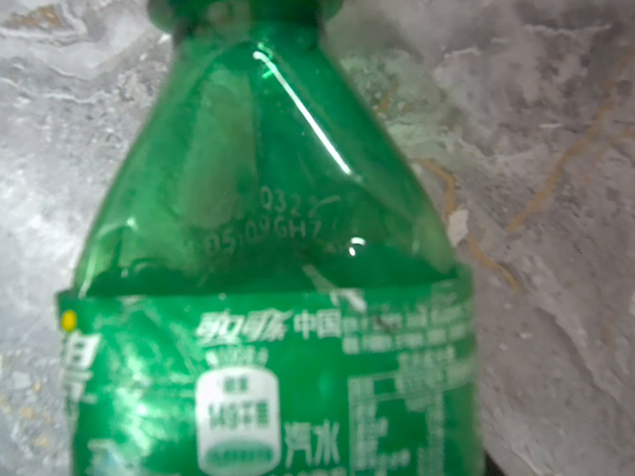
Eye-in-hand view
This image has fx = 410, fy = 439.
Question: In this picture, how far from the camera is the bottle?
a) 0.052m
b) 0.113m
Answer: a

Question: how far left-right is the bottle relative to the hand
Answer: 0.010m to the left

